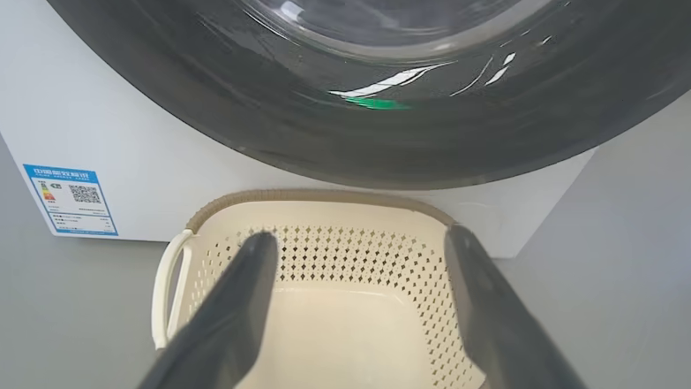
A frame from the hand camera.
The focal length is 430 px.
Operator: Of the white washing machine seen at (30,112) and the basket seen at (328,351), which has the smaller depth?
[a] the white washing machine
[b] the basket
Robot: a
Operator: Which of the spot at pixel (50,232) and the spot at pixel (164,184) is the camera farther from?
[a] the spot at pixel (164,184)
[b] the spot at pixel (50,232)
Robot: b
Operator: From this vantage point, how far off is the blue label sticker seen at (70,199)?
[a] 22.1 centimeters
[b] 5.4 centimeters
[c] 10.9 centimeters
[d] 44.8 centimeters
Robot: d
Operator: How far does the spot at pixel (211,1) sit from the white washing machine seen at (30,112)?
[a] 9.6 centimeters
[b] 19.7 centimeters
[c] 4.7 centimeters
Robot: b
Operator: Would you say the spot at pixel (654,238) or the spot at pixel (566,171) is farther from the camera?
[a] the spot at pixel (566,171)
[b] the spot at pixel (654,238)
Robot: b
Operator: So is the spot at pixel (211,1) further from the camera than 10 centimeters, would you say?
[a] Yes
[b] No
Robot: a
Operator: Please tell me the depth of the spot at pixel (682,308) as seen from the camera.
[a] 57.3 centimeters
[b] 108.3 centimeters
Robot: a
